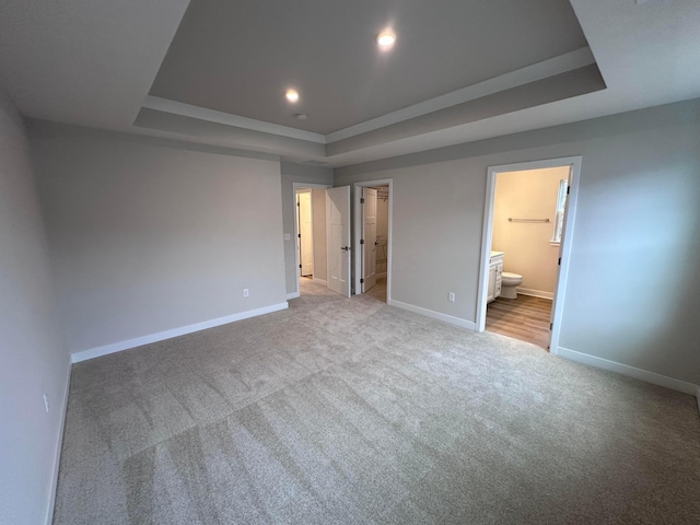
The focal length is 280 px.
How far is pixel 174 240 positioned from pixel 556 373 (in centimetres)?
455

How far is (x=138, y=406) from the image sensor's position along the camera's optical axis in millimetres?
2324

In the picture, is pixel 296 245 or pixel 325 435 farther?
pixel 296 245

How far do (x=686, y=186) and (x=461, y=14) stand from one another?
7.76 feet

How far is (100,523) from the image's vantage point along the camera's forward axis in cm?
145

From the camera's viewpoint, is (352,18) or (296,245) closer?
(352,18)

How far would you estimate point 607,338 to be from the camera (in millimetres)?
2801

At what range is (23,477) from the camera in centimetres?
125

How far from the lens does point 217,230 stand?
12.7 feet

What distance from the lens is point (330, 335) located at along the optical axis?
365 centimetres

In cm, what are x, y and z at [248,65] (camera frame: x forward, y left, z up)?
(225, 81, 159)

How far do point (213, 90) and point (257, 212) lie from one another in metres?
1.77

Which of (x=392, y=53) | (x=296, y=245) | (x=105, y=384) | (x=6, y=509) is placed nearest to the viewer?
(x=6, y=509)

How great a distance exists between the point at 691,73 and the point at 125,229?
5.06 meters

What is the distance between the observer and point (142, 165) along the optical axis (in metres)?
3.22

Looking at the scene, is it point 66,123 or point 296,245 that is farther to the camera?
point 296,245

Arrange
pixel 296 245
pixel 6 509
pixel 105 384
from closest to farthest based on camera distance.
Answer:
1. pixel 6 509
2. pixel 105 384
3. pixel 296 245

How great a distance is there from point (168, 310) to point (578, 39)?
187 inches

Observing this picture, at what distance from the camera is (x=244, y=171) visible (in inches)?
158

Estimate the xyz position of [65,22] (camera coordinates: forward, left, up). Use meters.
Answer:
(1.31, 1.34, 1.13)

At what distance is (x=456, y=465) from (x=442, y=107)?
3.15m

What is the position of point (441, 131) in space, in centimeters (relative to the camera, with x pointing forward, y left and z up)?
(304, -99, 142)

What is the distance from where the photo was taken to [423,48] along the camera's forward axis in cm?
204
